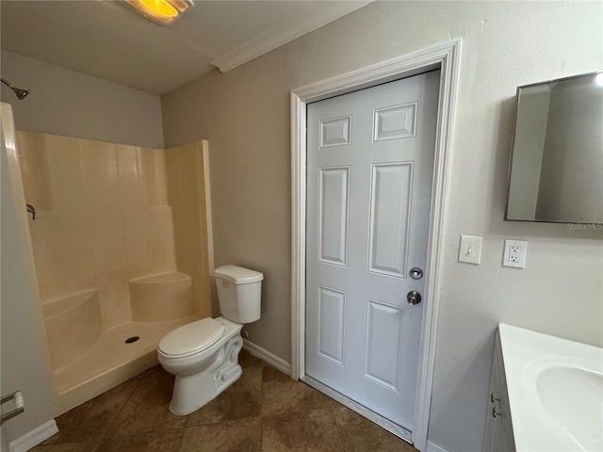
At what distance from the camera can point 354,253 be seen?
1.45 meters

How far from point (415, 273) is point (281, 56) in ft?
4.92

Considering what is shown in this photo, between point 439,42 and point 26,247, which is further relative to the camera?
point 26,247

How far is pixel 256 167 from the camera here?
176 cm

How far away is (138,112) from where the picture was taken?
7.80 ft

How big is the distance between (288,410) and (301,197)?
1.33m

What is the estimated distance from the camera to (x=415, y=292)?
127 centimetres

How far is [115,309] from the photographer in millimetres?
2262

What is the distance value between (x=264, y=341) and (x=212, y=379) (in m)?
0.45

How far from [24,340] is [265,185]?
1544 millimetres

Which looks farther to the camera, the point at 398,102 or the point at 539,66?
the point at 398,102

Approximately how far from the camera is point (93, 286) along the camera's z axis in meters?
2.13

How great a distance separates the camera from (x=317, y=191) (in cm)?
155

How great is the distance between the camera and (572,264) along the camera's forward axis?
87cm

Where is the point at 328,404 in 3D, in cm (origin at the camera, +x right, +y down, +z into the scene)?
(17, 114, 158)

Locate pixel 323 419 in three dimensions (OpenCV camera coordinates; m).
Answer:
(0.13, 1.15, 1.47)

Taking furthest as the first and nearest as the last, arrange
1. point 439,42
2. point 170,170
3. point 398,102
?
point 170,170 > point 398,102 > point 439,42

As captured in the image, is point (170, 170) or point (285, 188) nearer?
point (285, 188)

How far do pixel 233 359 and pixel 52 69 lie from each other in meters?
2.61

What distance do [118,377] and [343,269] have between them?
176 cm

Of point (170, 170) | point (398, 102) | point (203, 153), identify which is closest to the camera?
point (398, 102)

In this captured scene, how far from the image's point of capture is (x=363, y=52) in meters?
1.23

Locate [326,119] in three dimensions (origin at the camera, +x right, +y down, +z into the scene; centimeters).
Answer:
(15, -64, 147)
